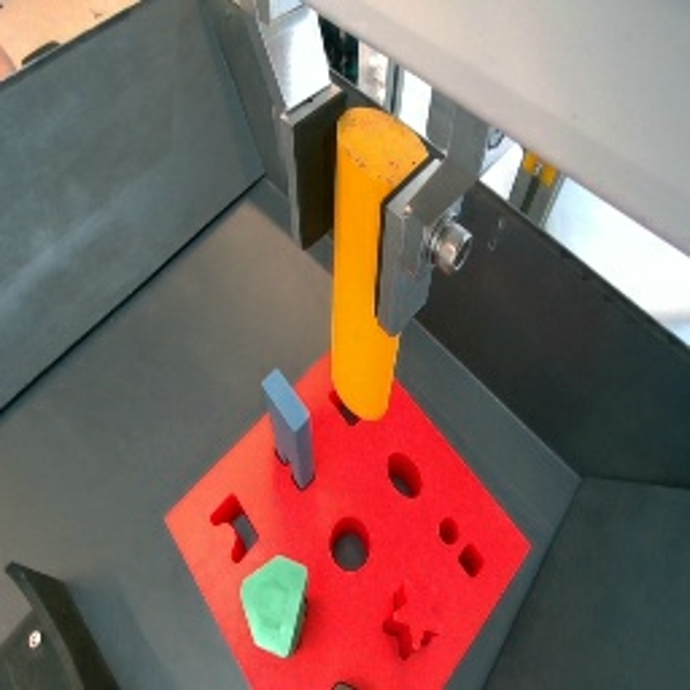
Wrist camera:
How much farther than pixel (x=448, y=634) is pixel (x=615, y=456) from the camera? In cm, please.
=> 6.4cm
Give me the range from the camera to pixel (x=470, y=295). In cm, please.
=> 45.2cm
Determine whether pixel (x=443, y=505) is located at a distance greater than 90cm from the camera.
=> No
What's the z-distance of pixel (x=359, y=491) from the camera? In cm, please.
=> 38.4cm
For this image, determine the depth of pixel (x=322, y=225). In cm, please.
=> 16.4cm
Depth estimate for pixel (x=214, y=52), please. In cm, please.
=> 56.5cm
